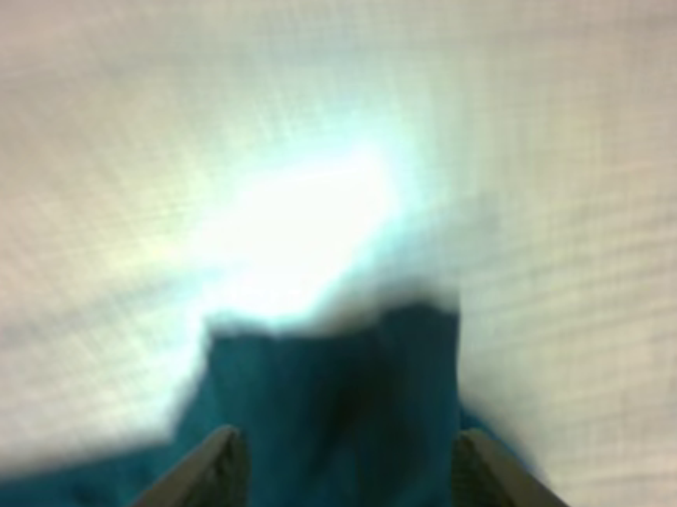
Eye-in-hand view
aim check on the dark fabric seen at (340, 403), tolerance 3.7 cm nope
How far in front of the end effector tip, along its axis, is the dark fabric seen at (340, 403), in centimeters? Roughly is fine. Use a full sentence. The approach-axis offset between the TCP and the dark fabric seen at (340, 403) is 11 cm.
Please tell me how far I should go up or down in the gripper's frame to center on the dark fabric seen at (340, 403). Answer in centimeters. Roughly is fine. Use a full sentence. In gripper coordinates, the vertical correction needed to align with the dark fabric seen at (340, 403) is 8 cm down.
